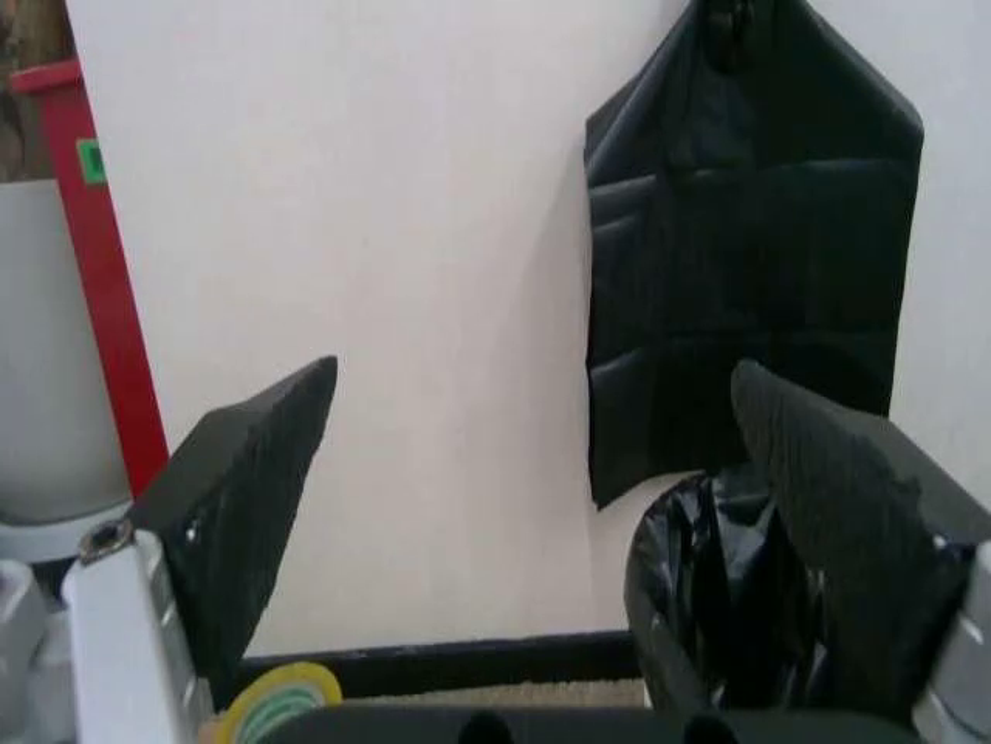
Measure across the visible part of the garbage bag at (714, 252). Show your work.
Real size: about 29.0 cm
Endpoints: (594, 253), (907, 251)
Size in the image = sqrt((907 - 594)^2 + (253 - 251)^2) = 313 px
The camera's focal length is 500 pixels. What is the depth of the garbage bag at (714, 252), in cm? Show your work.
Depth = focal length * real size / size in the image = 500 * 29.0 / 313 = 46.3 cm
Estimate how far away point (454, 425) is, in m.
0.555
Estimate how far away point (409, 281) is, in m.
0.518
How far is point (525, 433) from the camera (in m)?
0.554
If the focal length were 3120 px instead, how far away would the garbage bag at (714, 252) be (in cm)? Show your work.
Depth = focal length * real size / size in the image = 3120 * 29.0 / 313 = 289.1 cm
